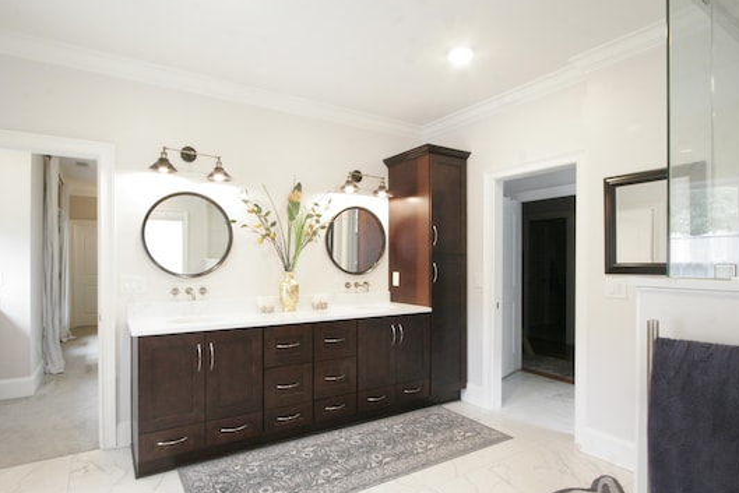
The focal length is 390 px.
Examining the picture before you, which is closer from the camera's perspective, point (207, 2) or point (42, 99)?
point (207, 2)

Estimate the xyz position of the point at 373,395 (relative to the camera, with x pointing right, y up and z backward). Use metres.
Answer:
(0.03, -1.22, -3.19)

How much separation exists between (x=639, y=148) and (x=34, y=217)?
5316 millimetres

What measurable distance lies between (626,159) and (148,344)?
3.26 meters

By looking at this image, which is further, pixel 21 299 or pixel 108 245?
pixel 21 299

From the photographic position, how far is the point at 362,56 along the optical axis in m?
2.78

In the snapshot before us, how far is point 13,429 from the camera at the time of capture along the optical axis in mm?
2922

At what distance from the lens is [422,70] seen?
118 inches

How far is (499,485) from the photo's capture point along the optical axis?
232cm

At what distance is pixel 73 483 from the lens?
2.22 metres

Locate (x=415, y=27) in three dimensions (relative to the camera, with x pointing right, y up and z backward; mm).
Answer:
(275, 1331, -2450)

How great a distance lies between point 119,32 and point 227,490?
2840mm

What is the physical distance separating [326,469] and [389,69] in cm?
280

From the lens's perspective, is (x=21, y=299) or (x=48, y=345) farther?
(x=48, y=345)

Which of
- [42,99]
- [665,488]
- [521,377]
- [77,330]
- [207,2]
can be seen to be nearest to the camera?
[665,488]

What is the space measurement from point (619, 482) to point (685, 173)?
6.64 ft

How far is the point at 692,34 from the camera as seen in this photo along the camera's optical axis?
4.83 ft

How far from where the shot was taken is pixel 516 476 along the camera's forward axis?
242 cm

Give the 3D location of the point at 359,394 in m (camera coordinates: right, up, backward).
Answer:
(-0.08, -1.18, -3.11)

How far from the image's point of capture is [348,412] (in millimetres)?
3051

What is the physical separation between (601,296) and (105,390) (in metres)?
3.52

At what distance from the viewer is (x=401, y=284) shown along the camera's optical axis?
12.7 feet

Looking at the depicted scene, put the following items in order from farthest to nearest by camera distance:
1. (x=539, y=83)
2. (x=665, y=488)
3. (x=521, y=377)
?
(x=521, y=377)
(x=539, y=83)
(x=665, y=488)
